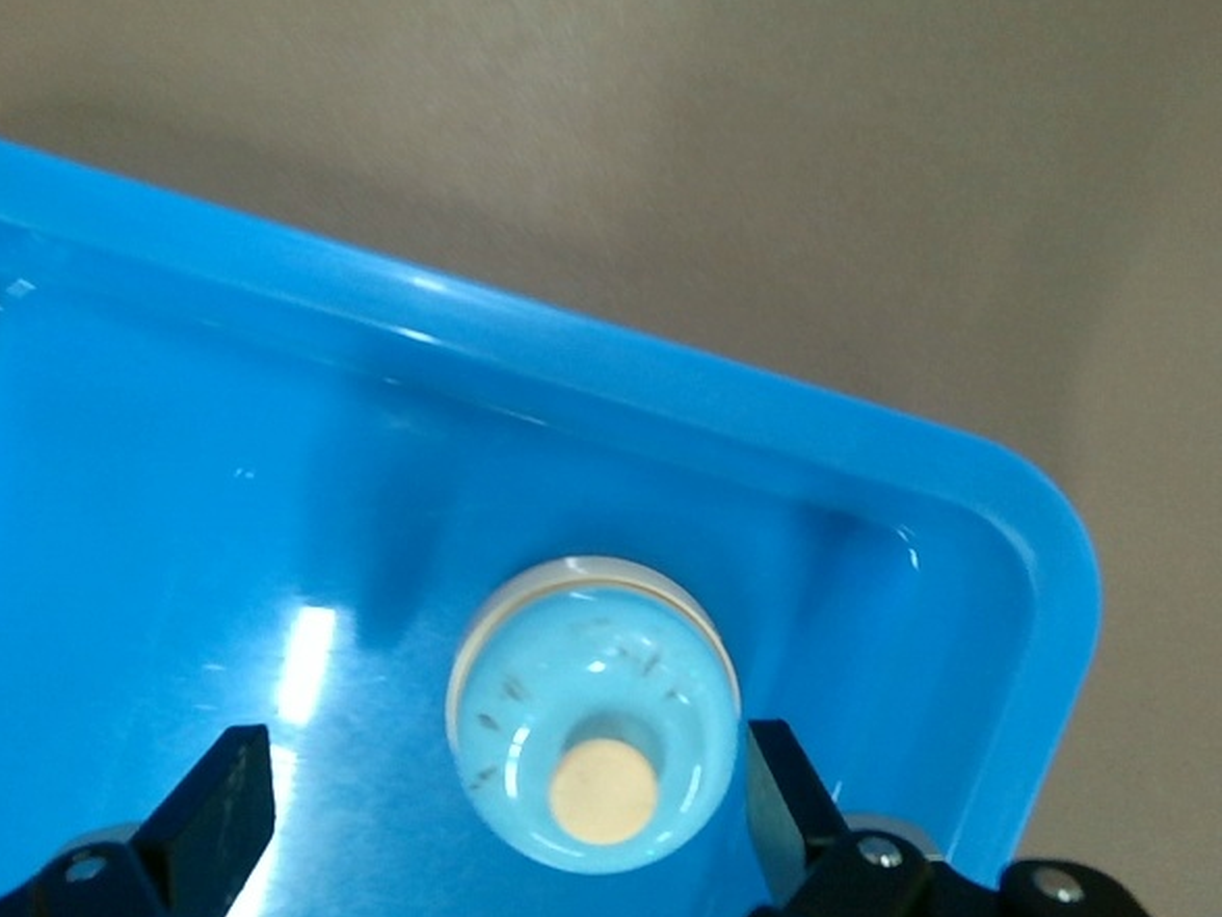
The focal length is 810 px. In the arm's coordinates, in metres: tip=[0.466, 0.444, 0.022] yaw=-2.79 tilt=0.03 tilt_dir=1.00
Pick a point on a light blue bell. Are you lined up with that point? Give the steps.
Light blue bell: at (595, 743)
Spot straight below the gripper: (508, 736)
Offset right in the picture ≈ 0.017 m
Offset up in the picture ≈ 0.008 m
Picture right, in the arm's axes = (cos(yaw), sin(yaw)) = (cos(-2.79), sin(-2.79)) = (-0.939, -0.344)
Picture up, in the arm's axes = (-sin(yaw), cos(yaw)) = (0.344, -0.939)
Move = offset right × picture right + offset up × picture up = 0.017 × (-0.939, -0.344) + 0.008 × (0.344, -0.939) = (-0.013, -0.013) m
Target = tip + move = (0.466, 0.444) + (-0.013, -0.013) = (0.453, 0.431) m
Distance to move = √((-0.013)² + (-0.013)²) = 0.018 m
Lined up (within 0.02 m)? 0.018 < 0.02, so yes
